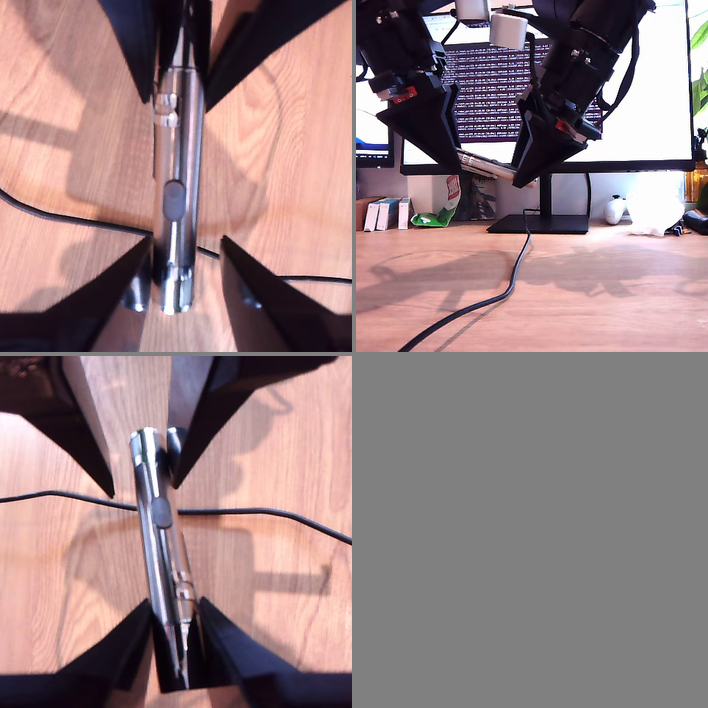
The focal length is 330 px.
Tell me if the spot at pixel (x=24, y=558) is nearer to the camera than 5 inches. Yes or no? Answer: No
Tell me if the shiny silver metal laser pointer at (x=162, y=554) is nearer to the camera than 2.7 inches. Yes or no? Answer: No
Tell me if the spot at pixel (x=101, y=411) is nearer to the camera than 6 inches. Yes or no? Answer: No
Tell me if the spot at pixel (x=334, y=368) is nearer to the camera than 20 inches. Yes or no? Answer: Yes
